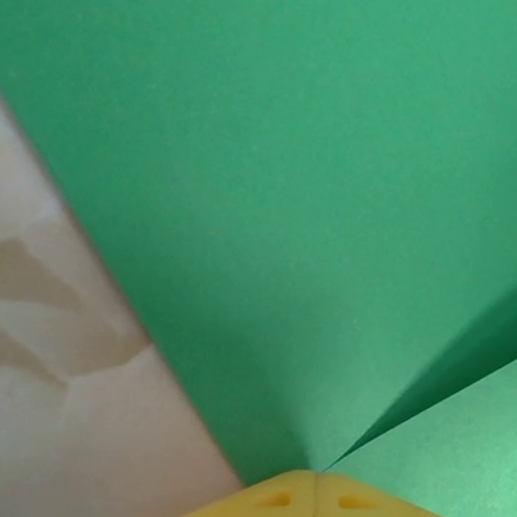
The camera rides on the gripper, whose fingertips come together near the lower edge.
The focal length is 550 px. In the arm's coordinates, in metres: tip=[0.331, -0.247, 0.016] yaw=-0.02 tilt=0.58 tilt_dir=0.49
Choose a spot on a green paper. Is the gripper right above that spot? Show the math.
Green paper: at (350, 175)
Spot straight below the gripper: (309, 493)
Error right in the picture ≈ 0.006 m
Error up in the picture ≈ 0.054 m
Picture right, in the arm's axes = (cos(yaw), sin(yaw)) = (cos(-0.02), sin(-0.02)) = (1.000, -0.020)
Picture up, in the arm's axes = (-sin(yaw), cos(yaw)) = (0.020, 1.000)
Move = error right × picture right + error up × picture up = 0.006 × (1.000, -0.020) + 0.054 × (0.020, 1.000) = (0.007, 0.054) m
New position = tip + move = (0.331, -0.247) + (0.007, 0.054) = (0.338, -0.193) m
Distance to move = √(0.007² + 0.054²) = 0.054 m
Lined up (within 0.02 m)? 0.054 ≥ 0.02, so no
